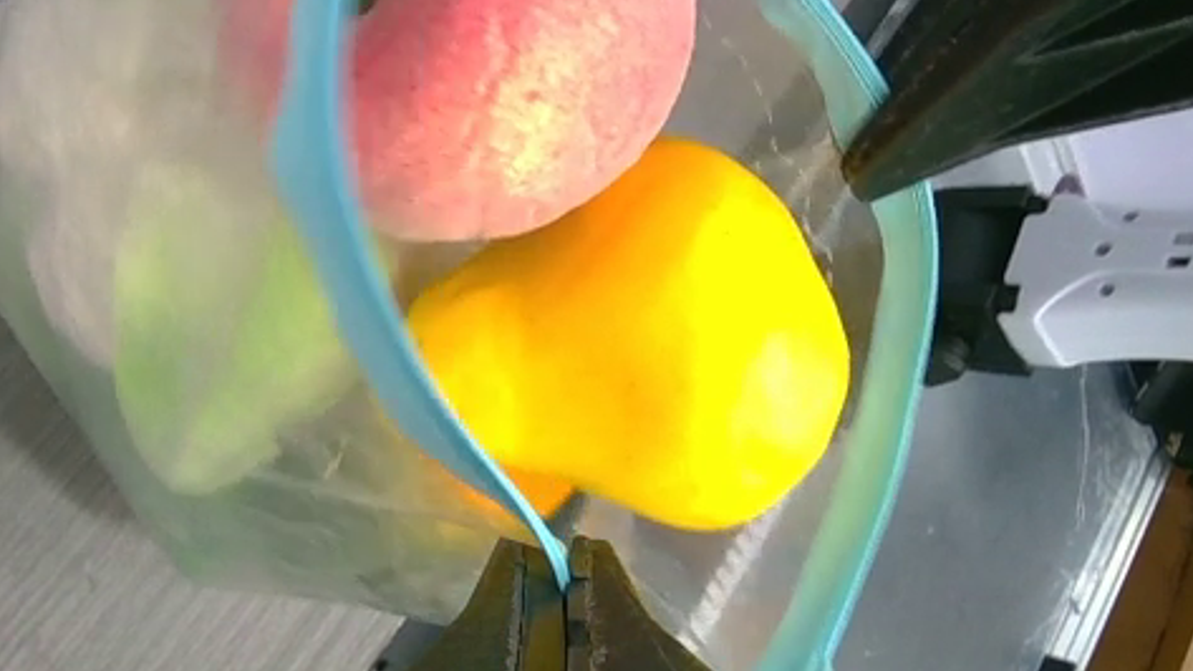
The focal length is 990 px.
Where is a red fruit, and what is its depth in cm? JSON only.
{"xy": [525, 41], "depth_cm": 13.4}
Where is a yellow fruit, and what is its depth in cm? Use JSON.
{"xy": [644, 349], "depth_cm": 17.3}
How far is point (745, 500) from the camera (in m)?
0.189
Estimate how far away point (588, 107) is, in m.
0.144
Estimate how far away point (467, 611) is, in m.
0.109
